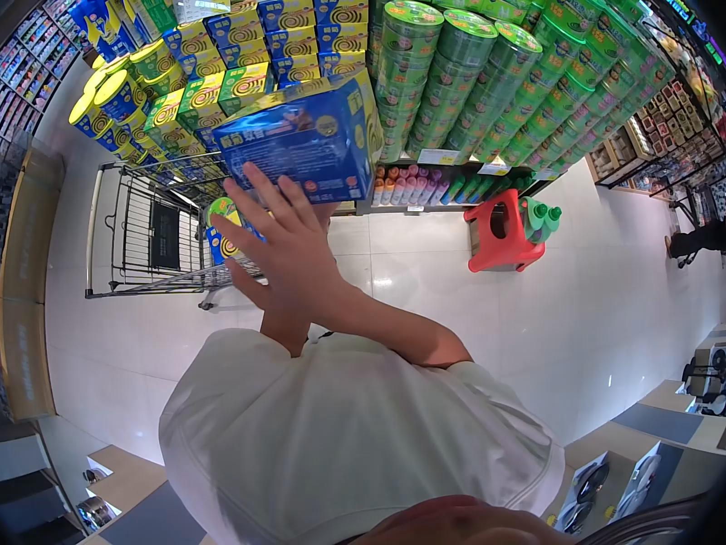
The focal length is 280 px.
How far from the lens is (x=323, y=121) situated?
0.20 m

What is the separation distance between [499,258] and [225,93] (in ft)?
4.65

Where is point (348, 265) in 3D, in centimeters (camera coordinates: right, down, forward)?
(-7.8, -3.7, 152.0)

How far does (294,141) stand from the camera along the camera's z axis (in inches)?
8.41

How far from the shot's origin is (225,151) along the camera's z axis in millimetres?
229

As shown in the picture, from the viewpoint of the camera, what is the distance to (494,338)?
1.56m

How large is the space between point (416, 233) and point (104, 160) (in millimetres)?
1609

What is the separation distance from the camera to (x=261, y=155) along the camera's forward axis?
230 mm

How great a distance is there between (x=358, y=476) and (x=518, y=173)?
4.978 feet

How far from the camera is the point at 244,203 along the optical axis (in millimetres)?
244

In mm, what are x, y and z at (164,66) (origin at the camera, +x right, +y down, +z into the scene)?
(-555, -581, 471)

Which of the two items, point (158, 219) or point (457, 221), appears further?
point (457, 221)

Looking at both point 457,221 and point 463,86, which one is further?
point 457,221

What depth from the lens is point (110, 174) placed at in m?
0.65

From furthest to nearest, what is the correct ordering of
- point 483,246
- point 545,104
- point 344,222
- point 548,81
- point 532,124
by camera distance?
point 344,222
point 483,246
point 532,124
point 545,104
point 548,81

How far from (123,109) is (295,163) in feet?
2.56

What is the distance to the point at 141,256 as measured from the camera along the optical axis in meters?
0.76

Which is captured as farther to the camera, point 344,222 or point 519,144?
point 344,222

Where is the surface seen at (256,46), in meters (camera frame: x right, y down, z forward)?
(-0.278, -0.609, 0.531)

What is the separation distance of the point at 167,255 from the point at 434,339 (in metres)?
0.97

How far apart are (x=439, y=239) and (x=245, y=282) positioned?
1.48 m

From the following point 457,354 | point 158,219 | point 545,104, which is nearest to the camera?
point 457,354

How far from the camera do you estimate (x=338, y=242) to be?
1515 mm
